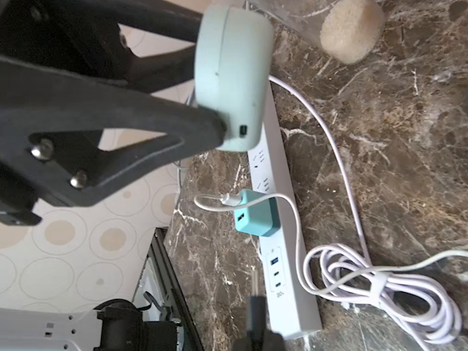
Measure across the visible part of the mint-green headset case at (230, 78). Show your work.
True size ≈ 2.4 cm
Endpoints: (194, 73), (265, 84)
Size in the image = √((265 - 194)² + (84 - 73)²) = 72 px
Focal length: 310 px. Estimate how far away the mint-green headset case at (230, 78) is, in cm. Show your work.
Distance = focal length × true size / size in the image = 310 × 2.4 / 72 = 10.3 cm
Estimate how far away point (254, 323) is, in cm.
9.5
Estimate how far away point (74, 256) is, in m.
0.73
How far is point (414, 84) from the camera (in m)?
0.28
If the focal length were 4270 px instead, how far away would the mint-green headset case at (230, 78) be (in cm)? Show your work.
Distance = focal length × true size / size in the image = 4270 × 2.4 / 72 = 142.3 cm
